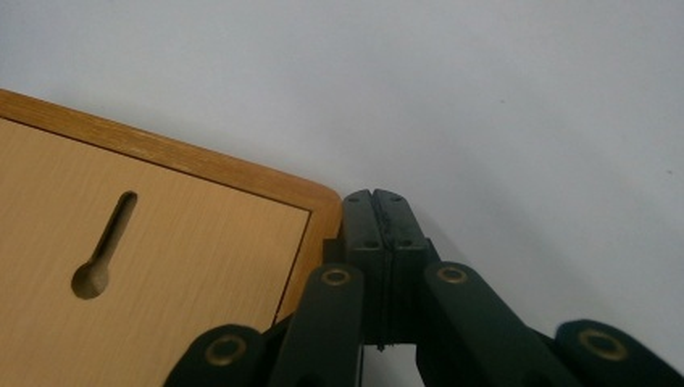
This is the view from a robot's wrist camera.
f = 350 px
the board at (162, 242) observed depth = 10 centimeters
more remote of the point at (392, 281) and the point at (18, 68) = the point at (18, 68)
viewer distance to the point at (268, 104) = 13 centimeters
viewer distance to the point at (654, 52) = 14 centimeters
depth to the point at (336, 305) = 6 centimeters
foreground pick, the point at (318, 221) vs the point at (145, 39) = the point at (318, 221)
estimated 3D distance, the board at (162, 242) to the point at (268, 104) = 6 centimeters
